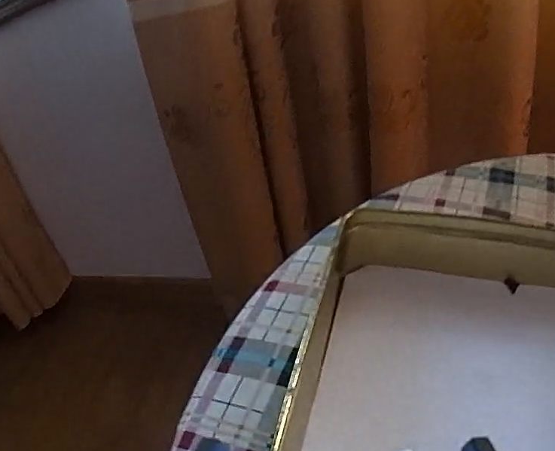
- Which object, the spot at (278, 40) or the spot at (135, 53), has more distance to the camera? Format: JSON
- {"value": "spot at (135, 53)"}
- How far off is the spot at (173, 324) from whoever took this picture (millimeters)? Format: JSON
- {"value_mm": 1089}
- I want to know how far the spot at (55, 344) is from the camera. Give it in millimeters. Format: JSON
- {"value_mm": 1111}
- Of the spot at (370, 53) and the spot at (552, 442), which sits deeper in the scene? Format: JSON
- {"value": "spot at (370, 53)"}
